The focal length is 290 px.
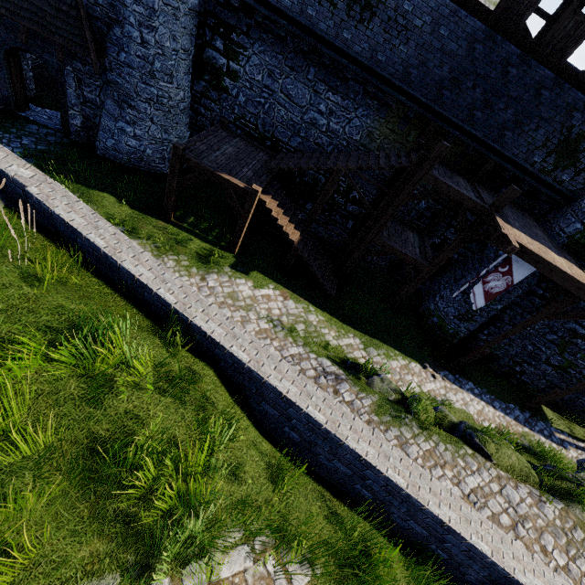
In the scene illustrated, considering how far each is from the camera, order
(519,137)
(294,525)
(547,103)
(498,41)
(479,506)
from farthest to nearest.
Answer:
(519,137), (547,103), (498,41), (479,506), (294,525)

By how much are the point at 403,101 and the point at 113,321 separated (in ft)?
43.2

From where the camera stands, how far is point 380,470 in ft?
14.3

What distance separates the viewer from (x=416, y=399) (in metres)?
9.97

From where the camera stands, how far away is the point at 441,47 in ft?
34.4

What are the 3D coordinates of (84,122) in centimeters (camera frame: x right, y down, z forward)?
(-939, -766, 1321)

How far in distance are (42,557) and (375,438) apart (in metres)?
4.06

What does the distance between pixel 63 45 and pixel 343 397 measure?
51.4ft

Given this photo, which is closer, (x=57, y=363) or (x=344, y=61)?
(x=57, y=363)

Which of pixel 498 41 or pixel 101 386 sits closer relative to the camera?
pixel 101 386

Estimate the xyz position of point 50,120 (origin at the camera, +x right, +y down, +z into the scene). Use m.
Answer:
(-11.37, -8.10, 13.75)

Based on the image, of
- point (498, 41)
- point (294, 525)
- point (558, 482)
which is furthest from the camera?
point (498, 41)

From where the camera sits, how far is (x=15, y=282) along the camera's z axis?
3.86 metres

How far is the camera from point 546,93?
418 inches

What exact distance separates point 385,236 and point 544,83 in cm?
741

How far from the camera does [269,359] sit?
4738mm

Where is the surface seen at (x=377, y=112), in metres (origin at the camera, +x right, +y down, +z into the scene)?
(3.64, -7.73, 12.59)

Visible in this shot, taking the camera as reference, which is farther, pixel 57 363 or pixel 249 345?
pixel 249 345

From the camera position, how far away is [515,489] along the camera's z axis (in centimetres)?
842

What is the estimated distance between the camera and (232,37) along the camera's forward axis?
12.1 m

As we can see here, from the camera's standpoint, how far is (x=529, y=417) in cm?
1383

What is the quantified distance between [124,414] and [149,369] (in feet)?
2.14

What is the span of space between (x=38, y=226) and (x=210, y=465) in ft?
16.3
